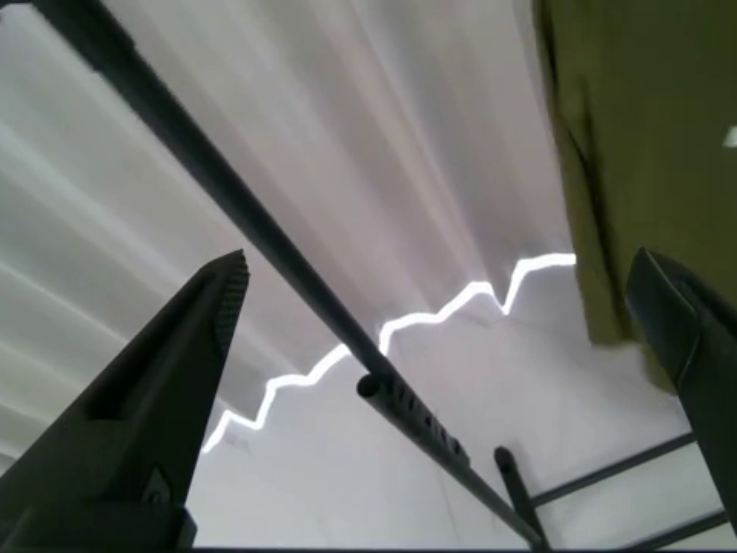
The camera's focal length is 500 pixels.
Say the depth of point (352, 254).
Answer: 119.6 cm
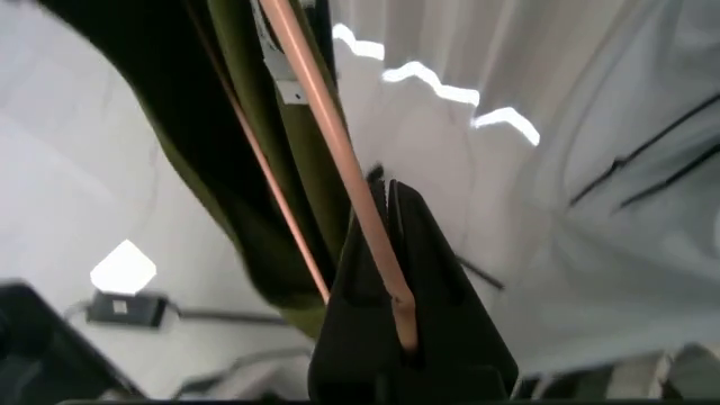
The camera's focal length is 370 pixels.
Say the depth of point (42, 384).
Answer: 38.7 cm
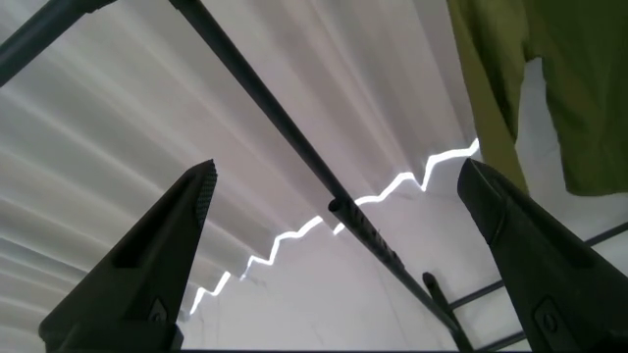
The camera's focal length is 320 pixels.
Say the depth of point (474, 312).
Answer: 96.0 cm
